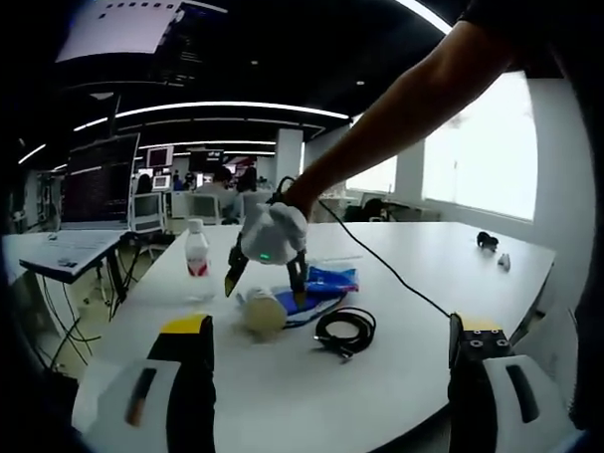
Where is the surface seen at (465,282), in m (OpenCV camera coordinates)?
(0.506, 0.176, 0.497)

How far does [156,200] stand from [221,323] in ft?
8.80

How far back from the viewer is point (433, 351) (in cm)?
26.0

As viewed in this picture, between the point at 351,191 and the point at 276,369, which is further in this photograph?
the point at 351,191

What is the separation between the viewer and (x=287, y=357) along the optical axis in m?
0.28

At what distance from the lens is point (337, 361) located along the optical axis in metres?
0.27

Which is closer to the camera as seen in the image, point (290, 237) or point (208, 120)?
point (290, 237)

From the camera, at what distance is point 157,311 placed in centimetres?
34.5

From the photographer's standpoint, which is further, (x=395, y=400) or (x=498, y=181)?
(x=498, y=181)

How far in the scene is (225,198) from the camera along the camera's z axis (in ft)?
7.86

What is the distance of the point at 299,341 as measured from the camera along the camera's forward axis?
1.044 feet

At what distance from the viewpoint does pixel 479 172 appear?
6.008 feet

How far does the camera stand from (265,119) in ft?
16.80

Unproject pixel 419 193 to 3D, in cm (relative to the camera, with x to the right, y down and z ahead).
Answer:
(176.5, -50.7, 280.9)

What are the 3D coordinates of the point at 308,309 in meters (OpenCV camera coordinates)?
(0.012, 0.168, 0.408)

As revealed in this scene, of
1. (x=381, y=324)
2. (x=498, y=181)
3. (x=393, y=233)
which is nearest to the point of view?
(x=381, y=324)

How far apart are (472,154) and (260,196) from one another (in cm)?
274.5

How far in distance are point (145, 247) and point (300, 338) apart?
2927 mm

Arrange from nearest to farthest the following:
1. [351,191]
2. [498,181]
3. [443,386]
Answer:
[443,386]
[498,181]
[351,191]

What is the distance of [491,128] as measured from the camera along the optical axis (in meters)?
1.54

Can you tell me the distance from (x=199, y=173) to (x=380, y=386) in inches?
144.38

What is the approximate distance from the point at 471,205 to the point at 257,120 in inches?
206.45

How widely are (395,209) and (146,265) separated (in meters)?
3.53
